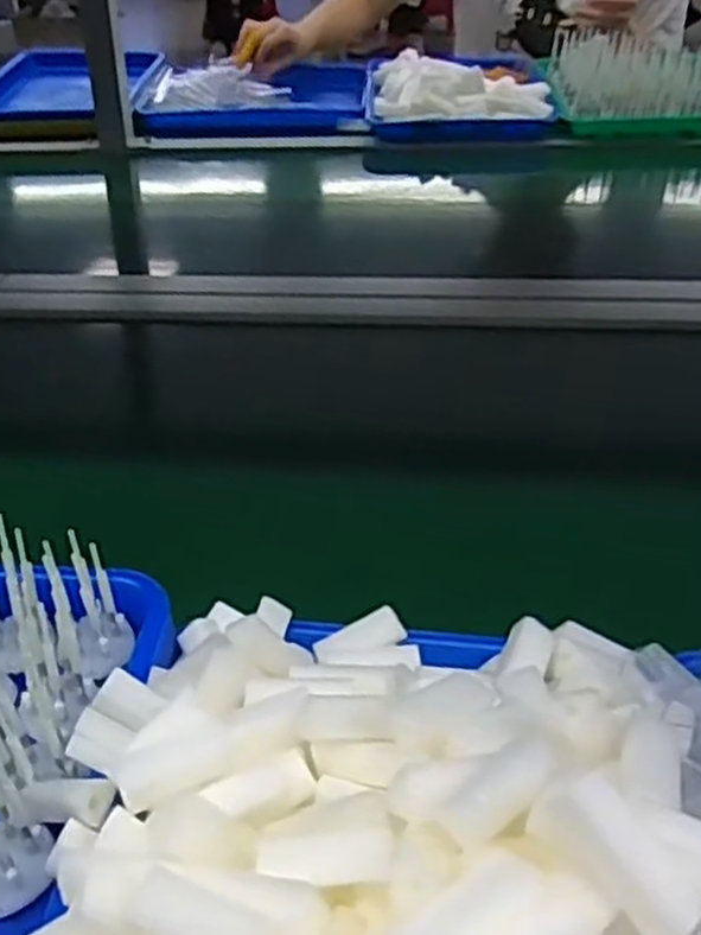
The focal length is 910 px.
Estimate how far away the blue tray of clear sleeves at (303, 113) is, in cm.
135.4
